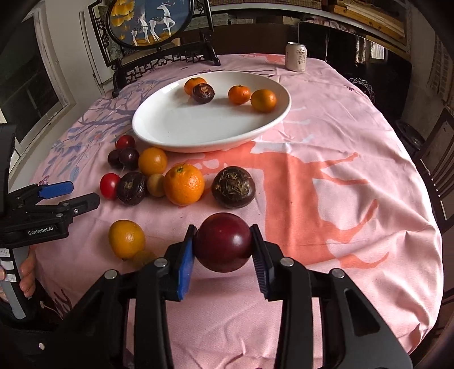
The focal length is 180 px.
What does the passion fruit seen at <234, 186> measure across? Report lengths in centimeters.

3.9 centimeters

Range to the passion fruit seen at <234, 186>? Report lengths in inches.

6.1 inches

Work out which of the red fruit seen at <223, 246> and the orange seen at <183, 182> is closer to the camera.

the red fruit

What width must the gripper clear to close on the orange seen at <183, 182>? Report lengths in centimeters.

3.8 centimeters

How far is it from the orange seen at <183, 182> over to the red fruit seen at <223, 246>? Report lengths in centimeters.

7.7 centimeters

